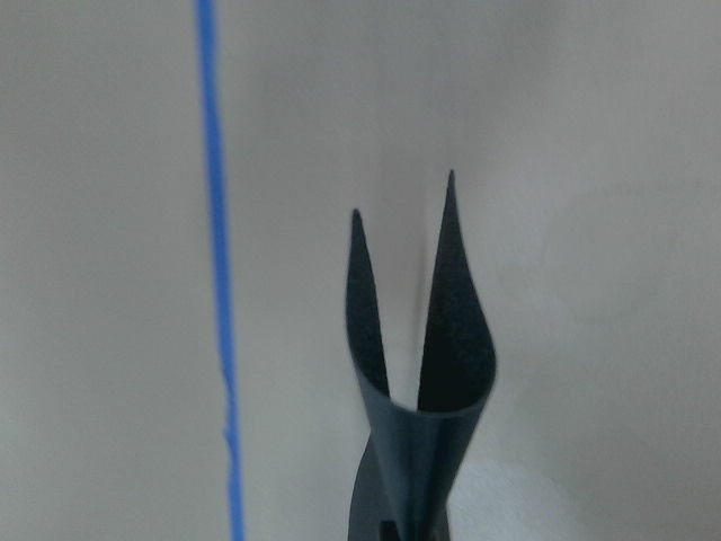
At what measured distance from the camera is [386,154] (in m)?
0.269

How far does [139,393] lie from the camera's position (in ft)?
1.083

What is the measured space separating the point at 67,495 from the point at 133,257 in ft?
0.631

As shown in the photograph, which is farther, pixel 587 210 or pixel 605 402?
pixel 605 402

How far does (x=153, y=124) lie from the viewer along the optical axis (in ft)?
0.931

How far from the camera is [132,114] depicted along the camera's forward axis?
0.931 feet

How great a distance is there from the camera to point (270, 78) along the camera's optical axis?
0.875 feet

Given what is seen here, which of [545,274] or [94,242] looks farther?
[94,242]

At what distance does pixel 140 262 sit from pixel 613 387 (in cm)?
28.2

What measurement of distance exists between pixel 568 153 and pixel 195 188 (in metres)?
0.198

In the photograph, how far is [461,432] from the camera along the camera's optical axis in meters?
0.108

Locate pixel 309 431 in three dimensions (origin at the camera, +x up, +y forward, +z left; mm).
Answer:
(-99, 317, 31)

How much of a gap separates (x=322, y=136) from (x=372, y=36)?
0.054m

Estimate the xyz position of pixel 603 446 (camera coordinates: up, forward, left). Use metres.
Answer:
(-0.105, 0.306, -0.143)

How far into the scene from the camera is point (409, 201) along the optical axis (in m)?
0.274

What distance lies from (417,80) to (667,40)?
115mm

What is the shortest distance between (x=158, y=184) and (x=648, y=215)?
26.2cm

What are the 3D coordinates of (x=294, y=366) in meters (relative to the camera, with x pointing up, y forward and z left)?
(-0.058, 0.307, 0.039)

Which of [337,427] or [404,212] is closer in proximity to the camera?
[404,212]

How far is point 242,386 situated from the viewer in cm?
31.6

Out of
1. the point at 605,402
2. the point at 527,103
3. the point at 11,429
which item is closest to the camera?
the point at 527,103

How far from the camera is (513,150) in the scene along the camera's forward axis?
0.260m

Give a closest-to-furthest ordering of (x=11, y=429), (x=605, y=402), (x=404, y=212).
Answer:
1. (x=404, y=212)
2. (x=605, y=402)
3. (x=11, y=429)
